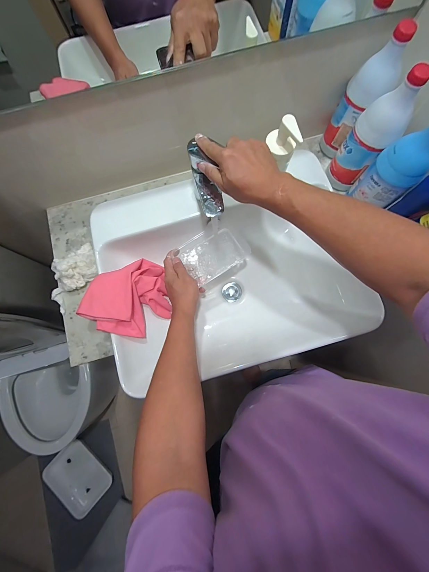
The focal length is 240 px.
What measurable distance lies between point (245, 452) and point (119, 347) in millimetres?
320

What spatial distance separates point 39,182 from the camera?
0.560 meters

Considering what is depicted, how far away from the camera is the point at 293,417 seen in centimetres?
32.4

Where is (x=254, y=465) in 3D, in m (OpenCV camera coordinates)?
(0.047, 0.212, 0.280)

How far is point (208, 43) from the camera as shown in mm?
463

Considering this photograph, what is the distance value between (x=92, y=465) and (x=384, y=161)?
1.615 m

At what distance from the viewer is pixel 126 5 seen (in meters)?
0.731

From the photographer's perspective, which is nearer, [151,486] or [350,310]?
[151,486]

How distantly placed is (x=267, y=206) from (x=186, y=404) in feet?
1.057

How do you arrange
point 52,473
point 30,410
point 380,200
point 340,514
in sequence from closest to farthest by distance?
1. point 340,514
2. point 380,200
3. point 30,410
4. point 52,473

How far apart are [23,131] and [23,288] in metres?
0.439

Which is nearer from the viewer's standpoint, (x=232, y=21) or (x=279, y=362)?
(x=232, y=21)

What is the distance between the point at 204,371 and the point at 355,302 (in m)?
0.362

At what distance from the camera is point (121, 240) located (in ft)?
1.840

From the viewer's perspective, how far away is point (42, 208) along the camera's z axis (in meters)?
0.596

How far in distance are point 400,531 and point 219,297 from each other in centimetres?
50.3

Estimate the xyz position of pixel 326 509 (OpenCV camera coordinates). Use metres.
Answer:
(0.093, 0.186, 0.199)

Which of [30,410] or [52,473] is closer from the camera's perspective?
[30,410]

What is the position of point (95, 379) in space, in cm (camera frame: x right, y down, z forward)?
(-48.5, 38.0, 97.2)

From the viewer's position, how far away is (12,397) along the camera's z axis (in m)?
0.938

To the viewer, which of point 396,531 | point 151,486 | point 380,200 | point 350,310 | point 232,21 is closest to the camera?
point 396,531

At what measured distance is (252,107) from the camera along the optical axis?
0.584 metres

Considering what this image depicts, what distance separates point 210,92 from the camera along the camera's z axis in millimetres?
542
